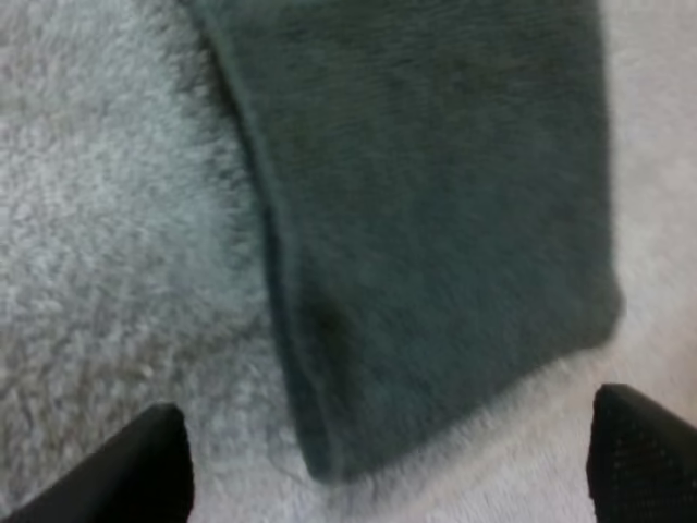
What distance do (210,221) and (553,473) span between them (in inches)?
5.80

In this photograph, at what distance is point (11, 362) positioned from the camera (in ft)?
0.39

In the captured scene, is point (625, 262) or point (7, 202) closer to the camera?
point (7, 202)

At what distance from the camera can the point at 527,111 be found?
0.22 meters

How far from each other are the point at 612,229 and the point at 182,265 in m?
0.17

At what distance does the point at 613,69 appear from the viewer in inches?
10.06

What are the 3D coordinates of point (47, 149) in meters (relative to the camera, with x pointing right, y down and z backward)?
(-0.059, -0.023, -0.125)

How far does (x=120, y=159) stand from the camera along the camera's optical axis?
134 mm

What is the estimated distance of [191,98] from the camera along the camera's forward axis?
0.14 metres

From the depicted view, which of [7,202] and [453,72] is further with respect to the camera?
[453,72]

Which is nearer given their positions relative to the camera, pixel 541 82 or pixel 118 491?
pixel 118 491

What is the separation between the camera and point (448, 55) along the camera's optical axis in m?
0.20

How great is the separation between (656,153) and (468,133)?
0.378ft

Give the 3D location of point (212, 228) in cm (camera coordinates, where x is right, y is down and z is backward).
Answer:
(-3.3, -1.0, -14.6)

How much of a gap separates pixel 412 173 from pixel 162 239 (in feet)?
0.25

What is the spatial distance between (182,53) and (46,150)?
0.119 ft

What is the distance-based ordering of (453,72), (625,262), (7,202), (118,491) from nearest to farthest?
(118,491), (7,202), (453,72), (625,262)

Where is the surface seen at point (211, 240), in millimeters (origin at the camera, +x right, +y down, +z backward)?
(-33, -7, -146)

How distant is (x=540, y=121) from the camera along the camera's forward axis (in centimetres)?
22.5

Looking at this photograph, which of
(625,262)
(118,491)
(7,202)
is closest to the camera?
(118,491)

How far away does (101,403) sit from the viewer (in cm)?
13.0

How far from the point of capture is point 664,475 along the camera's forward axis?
0.255 feet

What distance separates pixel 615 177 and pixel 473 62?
8.5 centimetres
